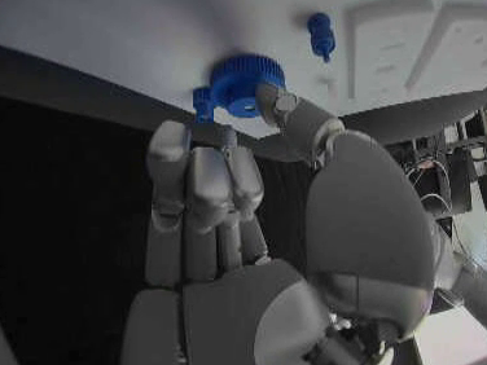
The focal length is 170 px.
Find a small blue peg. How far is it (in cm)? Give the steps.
Location: (320, 35)
Edges: (317, 13), (327, 63)
Apparent size = √((327 - 317)² + (63 - 13)²) = 51 px
True size ≈ 2.4 cm
Depth = focal length · true size / apparent size = 170 · 2.4 / 51 = 8.0 cm
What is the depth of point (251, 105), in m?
0.136
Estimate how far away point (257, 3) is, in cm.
7.3
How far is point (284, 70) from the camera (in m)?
0.131
